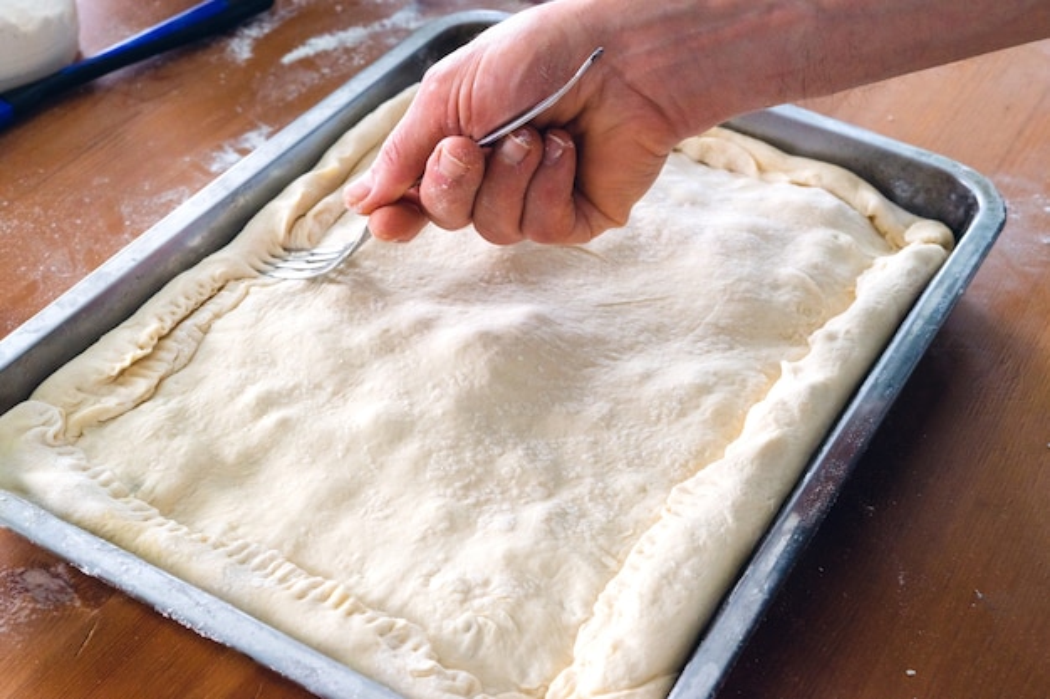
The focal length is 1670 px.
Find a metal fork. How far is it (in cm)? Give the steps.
Pixel: (341, 252)
Edges: (284, 279), (602, 51)
Apparent size = sqrt((602 - 284)^2 + (279 - 51)^2) = 391 px
Physical size ≈ 16.5 cm
Depth = focal length * physical size / apparent size = 1670 * 16.5 / 391 = 70.5 cm
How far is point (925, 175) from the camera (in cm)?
74.7
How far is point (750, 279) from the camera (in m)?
0.705
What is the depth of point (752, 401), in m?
0.656
